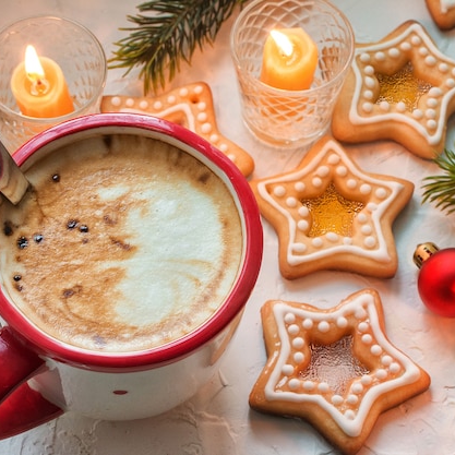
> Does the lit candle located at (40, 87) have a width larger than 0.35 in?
Yes
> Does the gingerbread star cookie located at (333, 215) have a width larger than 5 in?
No
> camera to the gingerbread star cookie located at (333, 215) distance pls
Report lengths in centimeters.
59.2
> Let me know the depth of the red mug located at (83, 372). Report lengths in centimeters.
47.8
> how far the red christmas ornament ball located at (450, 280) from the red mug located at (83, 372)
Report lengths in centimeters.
15.4
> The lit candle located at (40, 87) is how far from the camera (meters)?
0.575
